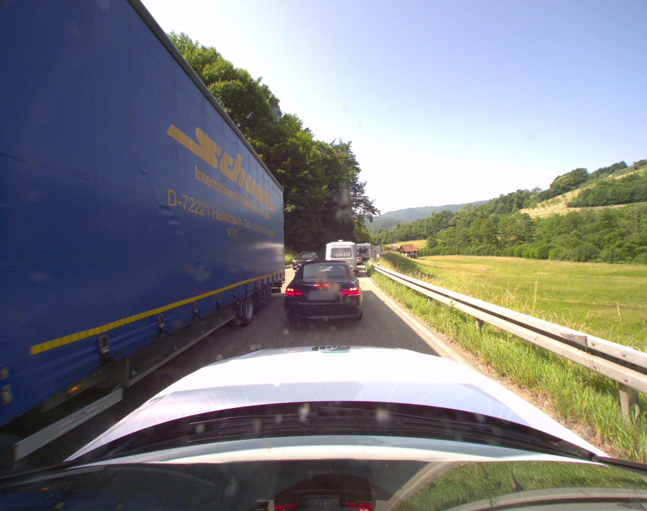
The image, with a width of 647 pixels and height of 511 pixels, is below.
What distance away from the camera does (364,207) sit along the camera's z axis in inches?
2701

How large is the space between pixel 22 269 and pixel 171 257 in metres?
1.07

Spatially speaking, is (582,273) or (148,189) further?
(582,273)

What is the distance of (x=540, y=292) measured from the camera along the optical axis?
1363 inches

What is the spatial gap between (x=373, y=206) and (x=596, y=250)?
218 feet

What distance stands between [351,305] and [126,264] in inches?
141

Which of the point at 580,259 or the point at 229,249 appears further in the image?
the point at 580,259

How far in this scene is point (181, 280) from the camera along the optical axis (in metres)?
2.90

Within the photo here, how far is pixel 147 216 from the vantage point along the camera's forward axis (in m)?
2.41

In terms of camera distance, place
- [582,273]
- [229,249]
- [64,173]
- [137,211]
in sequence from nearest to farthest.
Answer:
[64,173] → [137,211] → [229,249] → [582,273]

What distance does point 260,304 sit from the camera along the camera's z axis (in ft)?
21.2

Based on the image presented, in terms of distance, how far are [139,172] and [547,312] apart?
110ft

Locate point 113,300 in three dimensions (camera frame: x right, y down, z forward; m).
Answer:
(-1.78, 0.38, 2.01)

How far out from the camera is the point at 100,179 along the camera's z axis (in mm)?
1927

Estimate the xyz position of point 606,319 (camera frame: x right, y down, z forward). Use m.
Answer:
(24.12, 5.64, 20.96)

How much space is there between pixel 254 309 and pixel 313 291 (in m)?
1.90

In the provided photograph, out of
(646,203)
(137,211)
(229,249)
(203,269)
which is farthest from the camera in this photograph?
(646,203)

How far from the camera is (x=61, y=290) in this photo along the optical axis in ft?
6.51

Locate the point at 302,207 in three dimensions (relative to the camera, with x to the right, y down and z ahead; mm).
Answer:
(-3408, -6079, 31856)

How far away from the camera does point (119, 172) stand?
2093 millimetres

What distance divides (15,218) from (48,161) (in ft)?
1.61

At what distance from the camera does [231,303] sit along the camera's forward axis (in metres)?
4.30

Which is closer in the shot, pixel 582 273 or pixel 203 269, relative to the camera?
pixel 203 269
